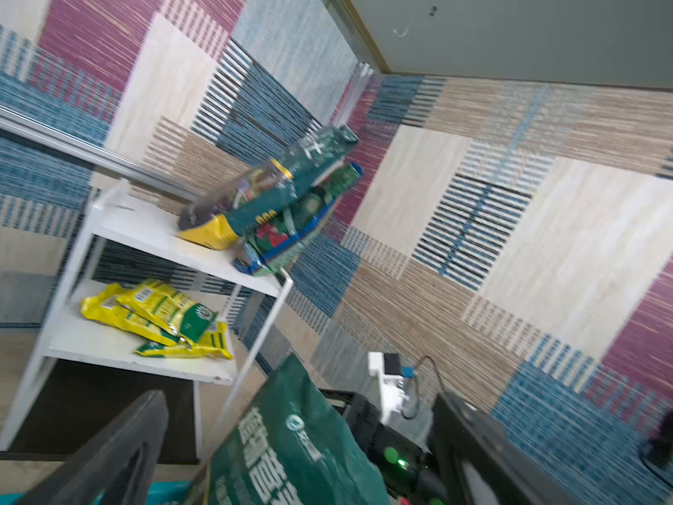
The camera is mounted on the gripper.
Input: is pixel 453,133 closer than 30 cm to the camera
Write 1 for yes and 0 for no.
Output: 0
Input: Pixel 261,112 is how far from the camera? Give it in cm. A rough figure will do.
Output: 70 cm or so.
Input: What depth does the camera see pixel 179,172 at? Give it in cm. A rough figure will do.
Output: Estimated at 63 cm.
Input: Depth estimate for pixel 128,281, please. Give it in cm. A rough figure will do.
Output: Depth: 68 cm.
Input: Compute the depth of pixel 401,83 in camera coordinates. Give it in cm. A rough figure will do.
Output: 84 cm from the camera.
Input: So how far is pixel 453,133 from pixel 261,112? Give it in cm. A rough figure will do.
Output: That's roughly 48 cm.
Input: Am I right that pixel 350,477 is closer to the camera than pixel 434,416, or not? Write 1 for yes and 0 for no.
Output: 0
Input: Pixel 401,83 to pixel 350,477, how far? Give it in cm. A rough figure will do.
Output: Straight line: 88 cm.
